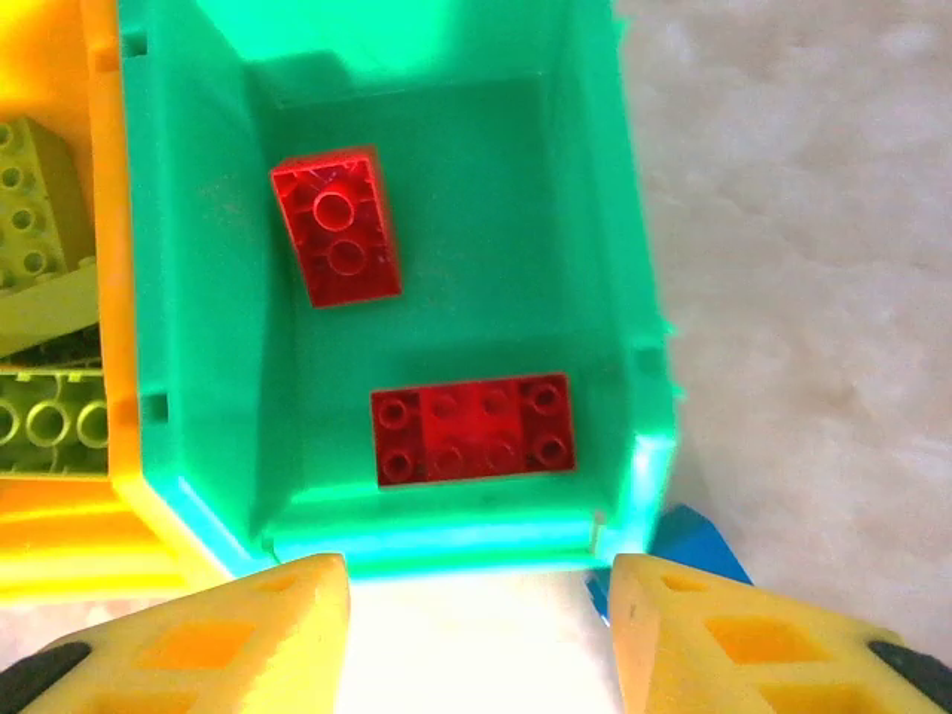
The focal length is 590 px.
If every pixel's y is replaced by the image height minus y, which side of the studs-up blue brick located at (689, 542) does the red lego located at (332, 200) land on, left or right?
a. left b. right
a.
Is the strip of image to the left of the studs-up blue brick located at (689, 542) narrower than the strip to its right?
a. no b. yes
a.
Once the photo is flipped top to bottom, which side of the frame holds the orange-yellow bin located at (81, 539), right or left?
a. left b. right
a.
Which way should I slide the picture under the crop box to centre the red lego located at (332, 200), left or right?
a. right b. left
a.
